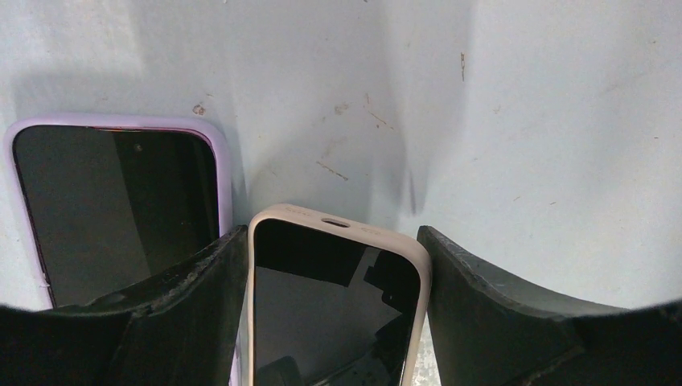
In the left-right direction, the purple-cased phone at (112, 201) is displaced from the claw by 8.5 cm left.
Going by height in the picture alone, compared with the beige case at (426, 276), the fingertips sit higher.
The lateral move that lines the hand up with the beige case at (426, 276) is 3.3 cm right.
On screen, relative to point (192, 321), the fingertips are higher.
